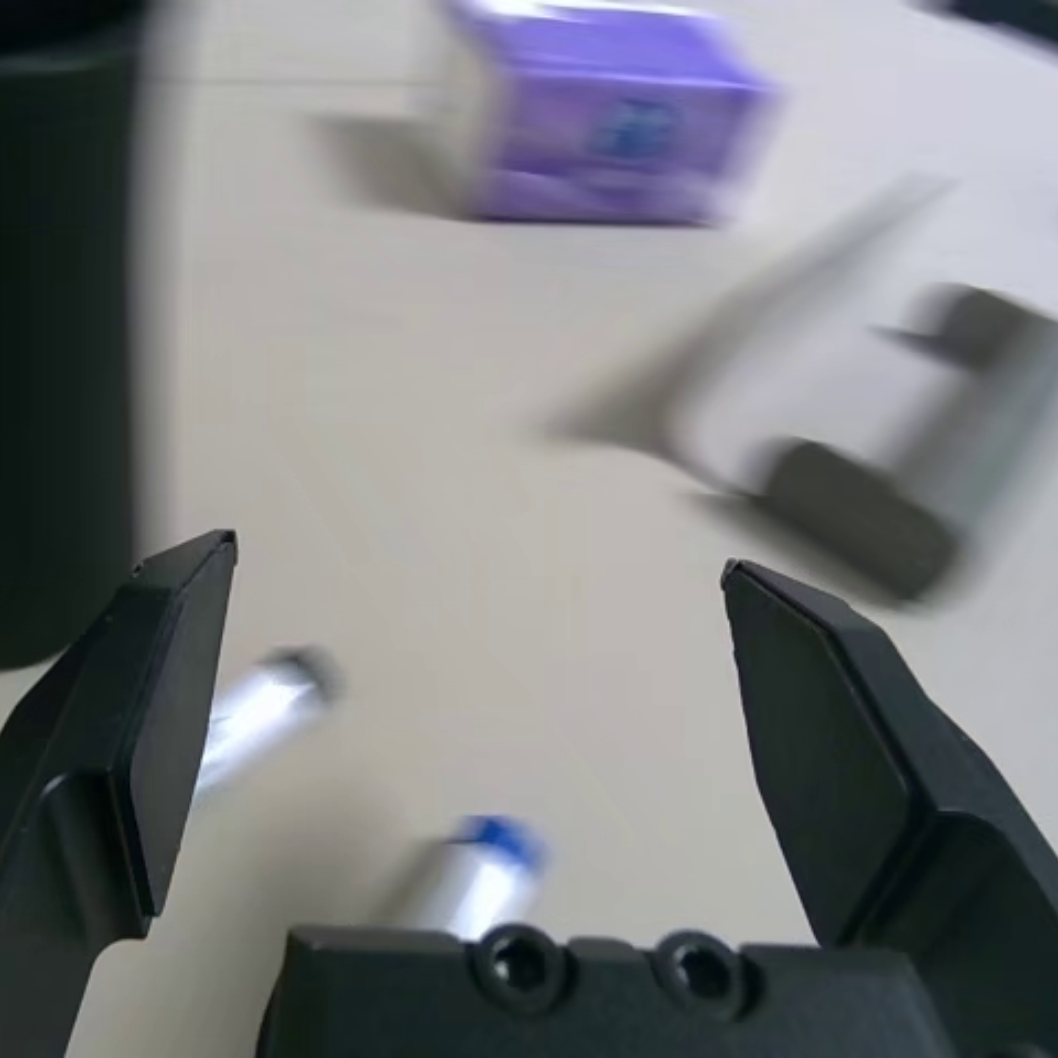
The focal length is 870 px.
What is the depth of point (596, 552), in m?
0.240
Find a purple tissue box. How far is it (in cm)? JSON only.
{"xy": [576, 111], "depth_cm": 33.0}
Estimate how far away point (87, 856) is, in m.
0.082
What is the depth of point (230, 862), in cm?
17.1
